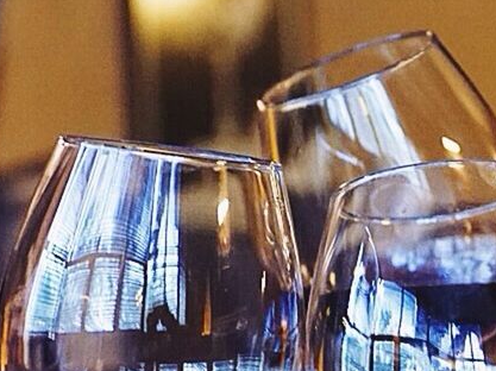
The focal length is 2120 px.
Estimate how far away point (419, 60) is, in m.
0.720
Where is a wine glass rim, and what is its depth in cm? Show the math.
Location: (174, 152)
Edge pixels: (60, 138), (278, 167)
Size in pixels = √((278 - 60)² + (167 - 138)²) = 220 px
Real size ≈ 6.2 cm
Depth = focal length · real size / size in pixels = 2120 · 6.2 / 220 = 59.7 cm
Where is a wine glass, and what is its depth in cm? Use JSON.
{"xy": [406, 131], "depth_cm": 70.9}
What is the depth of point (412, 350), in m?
0.578
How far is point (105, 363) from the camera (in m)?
0.591
